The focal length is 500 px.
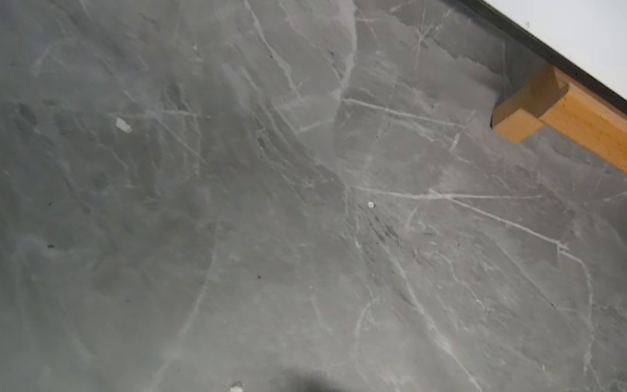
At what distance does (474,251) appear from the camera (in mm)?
250

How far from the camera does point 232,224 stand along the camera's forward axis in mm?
209

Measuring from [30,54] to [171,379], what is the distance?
0.120 m

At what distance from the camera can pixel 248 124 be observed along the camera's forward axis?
21.8 cm

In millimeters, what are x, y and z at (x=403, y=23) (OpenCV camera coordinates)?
(46, -82, 253)

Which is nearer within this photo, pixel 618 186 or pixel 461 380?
pixel 461 380

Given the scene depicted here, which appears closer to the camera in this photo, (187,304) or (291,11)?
(187,304)

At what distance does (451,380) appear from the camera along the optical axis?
0.235 m

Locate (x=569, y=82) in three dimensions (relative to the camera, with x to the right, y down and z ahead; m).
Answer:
(0.113, -0.047, 0.210)

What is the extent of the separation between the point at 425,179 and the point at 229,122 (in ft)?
0.318

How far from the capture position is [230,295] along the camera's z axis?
20.4cm

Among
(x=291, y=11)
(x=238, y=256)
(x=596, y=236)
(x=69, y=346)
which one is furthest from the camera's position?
(x=596, y=236)

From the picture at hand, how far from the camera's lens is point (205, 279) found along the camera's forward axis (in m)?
0.202

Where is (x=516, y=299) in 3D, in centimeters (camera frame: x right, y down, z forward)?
(10.9, 5.2, 25.6)

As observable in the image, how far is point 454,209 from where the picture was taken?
0.249m

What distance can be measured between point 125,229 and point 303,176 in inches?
2.85

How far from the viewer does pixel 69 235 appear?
189 millimetres

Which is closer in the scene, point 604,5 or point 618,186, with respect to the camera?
point 604,5

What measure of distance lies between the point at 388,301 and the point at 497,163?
0.319ft

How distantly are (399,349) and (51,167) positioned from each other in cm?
15.5

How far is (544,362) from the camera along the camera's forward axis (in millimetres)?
256

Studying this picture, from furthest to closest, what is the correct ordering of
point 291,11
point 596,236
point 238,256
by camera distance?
1. point 596,236
2. point 291,11
3. point 238,256

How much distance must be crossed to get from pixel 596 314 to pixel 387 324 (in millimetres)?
142
